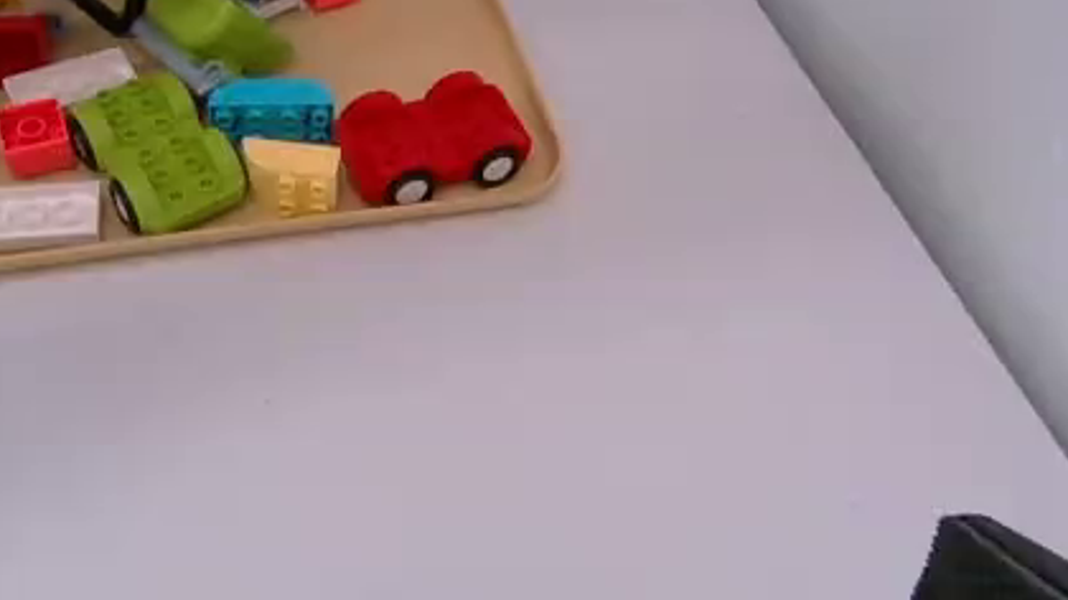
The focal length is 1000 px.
[request] Which side should I shove the yellow block @ (x=293, y=176) from, left or right, so it slides out of the frame across the closer side edge?
[reply] Right.
[request] Where, left or right, would the yellow block @ (x=293, y=176) be in a left-right mirrored copy of the picture?
[reply] Right.
